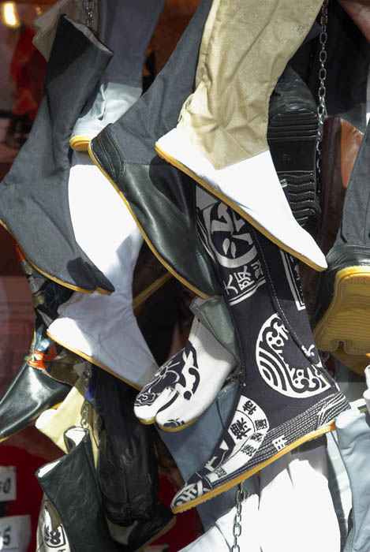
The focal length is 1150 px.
The rubber sole at (233, 207) — depth? Maybe 143 cm.
From the camera, how far is the white boot at (114, 259)? That's 169 cm.
Could you check if pixel (240, 150) is closer to the camera than 100 cm? (Y/N) N
Can you tell how far the boot at (267, 359) is from the camera? It's roughly 151 cm from the lens.
What depth would a depth sensor at the camera report for pixel (218, 165)? I'd estimate 143 cm.
